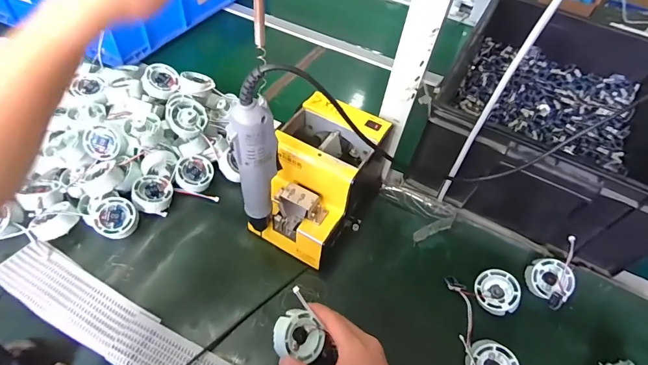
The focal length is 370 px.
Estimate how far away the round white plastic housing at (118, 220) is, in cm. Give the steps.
Endpoints: (91, 217), (139, 217)
Real size ≈ 6.7 cm
Apparent size = 139 − 91 = 48 px
Distance from the camera = focal length × real size / apparent size = 370 × 6.7 / 48 = 51.6 cm
